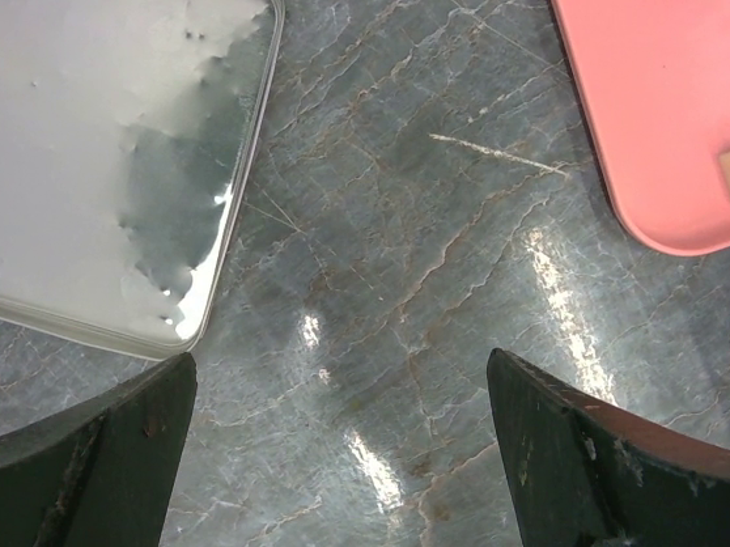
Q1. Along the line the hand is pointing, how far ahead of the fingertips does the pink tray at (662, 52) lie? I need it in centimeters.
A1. approx. 15.0 cm

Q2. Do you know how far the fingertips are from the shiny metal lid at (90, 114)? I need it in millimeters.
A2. approx. 183 mm

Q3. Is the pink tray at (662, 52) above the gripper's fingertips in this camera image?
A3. yes

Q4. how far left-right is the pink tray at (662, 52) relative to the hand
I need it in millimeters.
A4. 144 mm to the right

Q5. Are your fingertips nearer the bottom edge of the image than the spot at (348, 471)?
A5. no

